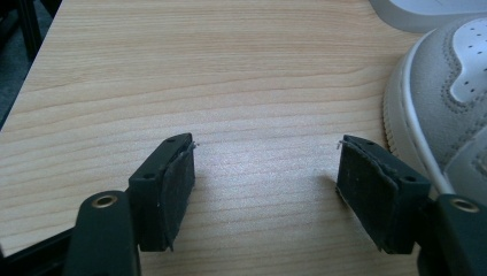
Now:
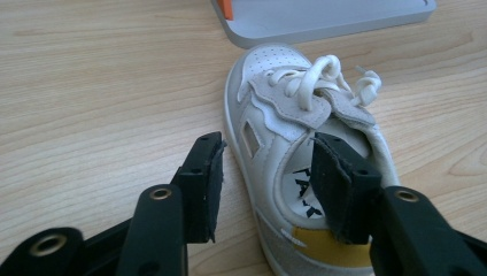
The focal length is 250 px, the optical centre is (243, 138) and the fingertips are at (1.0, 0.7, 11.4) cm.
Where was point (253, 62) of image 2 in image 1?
[473, 40]
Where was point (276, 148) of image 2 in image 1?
out of view
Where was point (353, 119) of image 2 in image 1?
out of view
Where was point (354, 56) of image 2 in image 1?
out of view
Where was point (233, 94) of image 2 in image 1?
[434, 89]
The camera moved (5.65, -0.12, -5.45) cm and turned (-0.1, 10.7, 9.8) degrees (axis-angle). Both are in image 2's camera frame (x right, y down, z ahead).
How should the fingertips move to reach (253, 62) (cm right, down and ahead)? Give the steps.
Same point in image 1: (473, 40)
Lens distortion: small
Corrected for the turn = (473, 40) rotated by (0.1, -10.7, -9.8) degrees = (383, 23)
Parallax in x = 383 - 253 = 130 px
Pixels from centre = 383 - 243 = 140 px
Depth = (focal length * move right - pixels from centre * move ahead) / parallax = (250 * 5.65 - 140 * (-5.45)) / 130 = (1412.5 - (-763)) / 130 = 2175.5 / 130 = 16.7 cm
Right of the camera = (x - centre x) * depth / focal length = (253 - 243) * 16.7 / 250 = 0.7 cm
Down from the camera = (y - centre y) * depth / focal length = (62 - 138) * 16.7 / 250 = -5.1 cm
Offset = (right, down, depth) - fingertips = (0.7, -5.1, 16.7) - (1.0, 0.7, 11.4) = (-0.3, -5.8, 5.3) cm
If I closed now, would that point be between the fingertips? no
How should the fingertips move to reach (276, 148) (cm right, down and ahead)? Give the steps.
Same point in image 1: out of view, so can't triangulate
Estimated depth: about 9.8 cm
Right of the camera = (x - centre x) * depth / focal length = (276 - 243) * 9.8 / 250 = 1.3 cm
Down from the camera = (y - centre y) * depth / focal length = (148 - 138) * 9.8 / 250 = 0.4 cm
Offset = (right, down, depth) - fingertips = (1.3, 0.4, 9.8) - (1.0, 0.7, 11.4) = (0.3, -0.3, -1.6) cm
If I closed now, would that point be between the fingertips? yes
